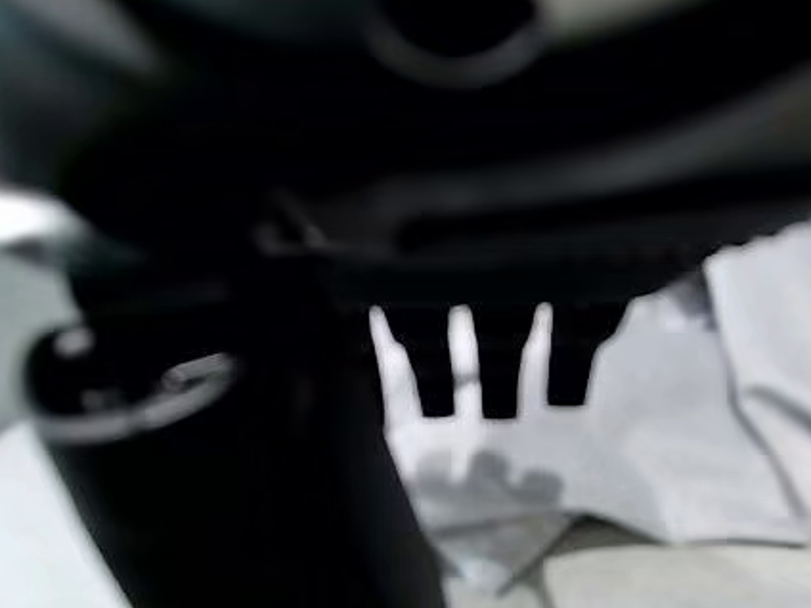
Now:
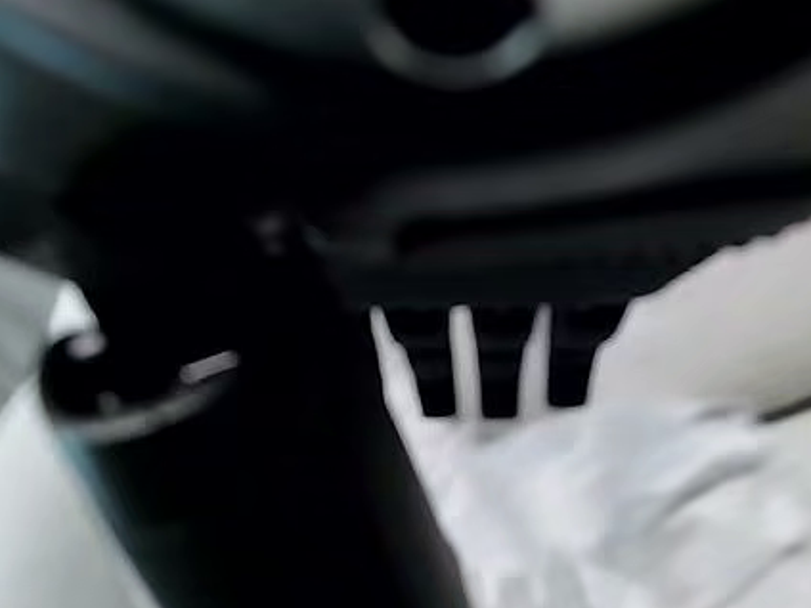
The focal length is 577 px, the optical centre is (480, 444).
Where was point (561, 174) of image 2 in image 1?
on the gripper
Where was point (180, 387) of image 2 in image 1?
on the gripper
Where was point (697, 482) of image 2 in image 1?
hidden
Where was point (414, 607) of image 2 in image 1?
on the gripper
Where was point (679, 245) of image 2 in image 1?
on the gripper
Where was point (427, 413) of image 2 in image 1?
on the gripper
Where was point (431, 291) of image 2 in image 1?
on the gripper
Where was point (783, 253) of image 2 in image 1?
hidden
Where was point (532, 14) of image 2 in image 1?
on the gripper
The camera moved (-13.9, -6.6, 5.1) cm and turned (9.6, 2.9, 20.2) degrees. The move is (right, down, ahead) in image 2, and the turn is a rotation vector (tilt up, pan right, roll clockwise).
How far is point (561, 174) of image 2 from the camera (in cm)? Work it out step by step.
Same point in image 1: it moves with the camera, so can't triangulate
Depth by eye ~ 5.2 cm
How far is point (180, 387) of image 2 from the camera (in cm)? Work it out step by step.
Same point in image 1: it moves with the camera, so can't triangulate
Depth by eye ~ 5.0 cm
